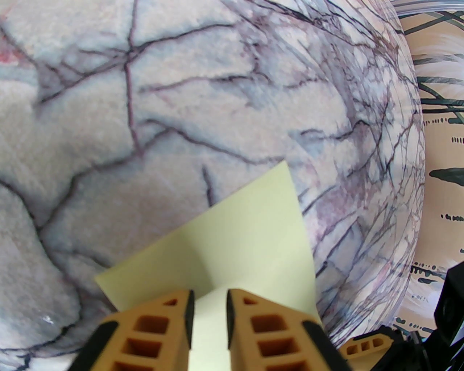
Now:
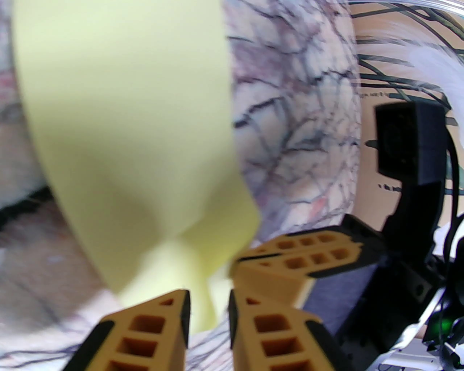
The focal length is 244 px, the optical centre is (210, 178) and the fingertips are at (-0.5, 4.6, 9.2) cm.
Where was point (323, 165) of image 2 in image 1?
[390, 238]
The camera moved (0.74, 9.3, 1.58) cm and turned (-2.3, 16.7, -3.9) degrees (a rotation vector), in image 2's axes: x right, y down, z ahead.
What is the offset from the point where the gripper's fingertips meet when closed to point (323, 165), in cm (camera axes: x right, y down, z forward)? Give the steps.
Match in image 1: (390, 238)
Lens distortion: too large to triangulate
Estimated depth ~ 26.9 cm
Right of the camera ~ 13.6 cm
Down from the camera ~ -1.6 cm
From the fingertips = (right, down, depth) - fingertips = (13.6, -1.6, 26.9) - (-0.5, 4.6, 9.2) = (14.1, -6.2, 17.7) cm
Between the fingers? no
